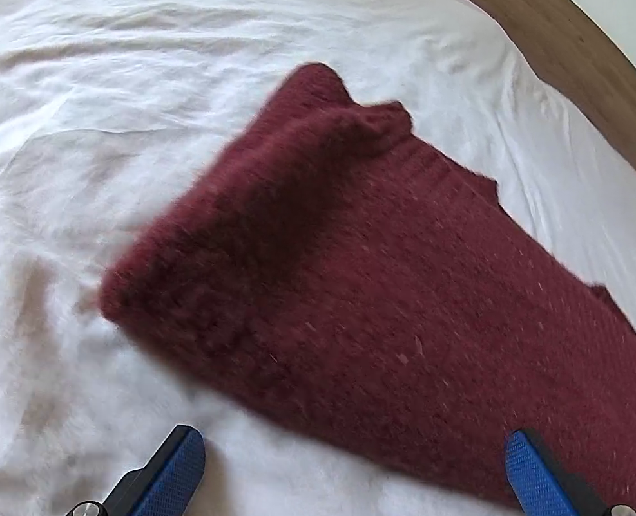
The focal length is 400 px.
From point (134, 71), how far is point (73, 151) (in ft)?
0.363

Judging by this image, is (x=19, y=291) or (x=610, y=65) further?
(x=610, y=65)

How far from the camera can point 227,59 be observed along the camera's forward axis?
1.093ft

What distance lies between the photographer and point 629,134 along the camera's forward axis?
49.96 inches

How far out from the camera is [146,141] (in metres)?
0.223

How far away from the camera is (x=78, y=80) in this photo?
9.14 inches

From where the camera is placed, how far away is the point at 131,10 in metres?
0.326

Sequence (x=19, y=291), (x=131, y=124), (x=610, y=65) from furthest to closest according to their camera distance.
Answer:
1. (x=610, y=65)
2. (x=131, y=124)
3. (x=19, y=291)

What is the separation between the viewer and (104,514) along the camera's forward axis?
0.210ft

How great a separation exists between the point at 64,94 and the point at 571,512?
330 mm

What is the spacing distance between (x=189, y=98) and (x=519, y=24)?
1.521 m

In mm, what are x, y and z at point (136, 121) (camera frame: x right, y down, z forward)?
(-120, -93, 231)

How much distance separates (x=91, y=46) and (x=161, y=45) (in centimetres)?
6.7

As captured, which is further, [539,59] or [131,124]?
[539,59]

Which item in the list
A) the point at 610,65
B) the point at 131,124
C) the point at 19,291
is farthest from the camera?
the point at 610,65

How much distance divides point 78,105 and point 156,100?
58 mm

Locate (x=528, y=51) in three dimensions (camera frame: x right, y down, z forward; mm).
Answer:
(802, -864, 1267)

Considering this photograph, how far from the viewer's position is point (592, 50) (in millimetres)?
1157

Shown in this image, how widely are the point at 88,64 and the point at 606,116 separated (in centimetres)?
178.2

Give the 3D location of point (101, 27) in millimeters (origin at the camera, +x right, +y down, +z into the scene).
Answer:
(-205, -224, 286)

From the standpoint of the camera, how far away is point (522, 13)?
3.895 feet

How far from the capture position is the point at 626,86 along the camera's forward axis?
1.171 meters
